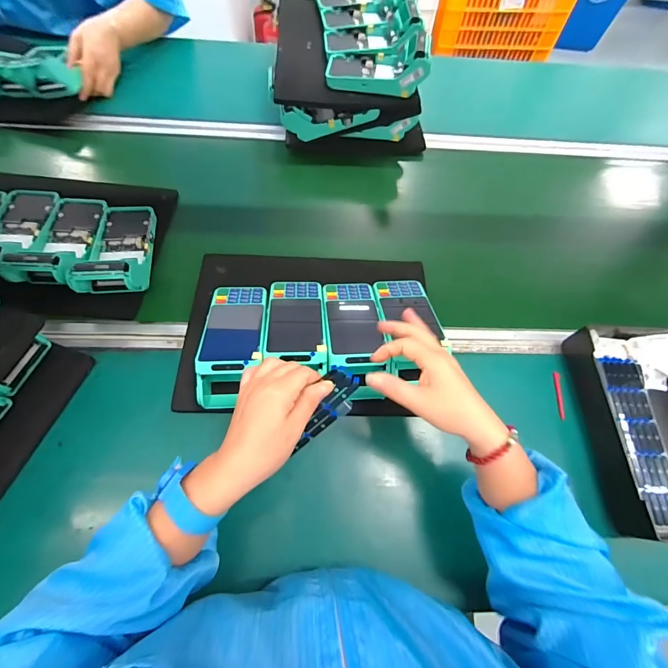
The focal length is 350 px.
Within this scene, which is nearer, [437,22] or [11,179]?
[11,179]

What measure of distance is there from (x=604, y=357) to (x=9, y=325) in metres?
0.723

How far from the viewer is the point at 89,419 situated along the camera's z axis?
1.451 ft

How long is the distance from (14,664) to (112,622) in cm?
5.8

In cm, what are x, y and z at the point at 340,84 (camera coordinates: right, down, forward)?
(1.1, -42.3, 59.5)

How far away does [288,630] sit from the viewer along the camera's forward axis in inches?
9.57

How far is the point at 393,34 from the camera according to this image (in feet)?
2.051

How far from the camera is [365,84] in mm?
588

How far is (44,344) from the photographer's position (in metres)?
0.445

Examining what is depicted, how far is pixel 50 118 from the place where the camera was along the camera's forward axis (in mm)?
667

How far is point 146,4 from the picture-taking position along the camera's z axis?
0.709 m

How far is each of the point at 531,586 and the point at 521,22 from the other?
1694mm

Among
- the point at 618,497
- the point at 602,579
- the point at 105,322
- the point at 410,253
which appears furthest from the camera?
the point at 410,253

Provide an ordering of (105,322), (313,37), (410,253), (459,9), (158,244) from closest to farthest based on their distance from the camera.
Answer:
1. (105,322)
2. (158,244)
3. (313,37)
4. (410,253)
5. (459,9)

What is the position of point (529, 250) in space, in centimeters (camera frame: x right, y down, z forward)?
(43.8, -18.8, 78.8)

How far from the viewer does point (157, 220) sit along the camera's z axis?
0.563m

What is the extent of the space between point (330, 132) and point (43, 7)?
2.182ft

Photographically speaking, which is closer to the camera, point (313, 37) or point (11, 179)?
point (11, 179)

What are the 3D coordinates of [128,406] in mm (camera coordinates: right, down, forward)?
(-276, 98, 472)

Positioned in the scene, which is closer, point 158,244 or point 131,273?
point 131,273

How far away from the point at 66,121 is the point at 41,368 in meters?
0.518

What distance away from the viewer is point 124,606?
0.799ft

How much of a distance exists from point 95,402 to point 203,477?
0.263 m
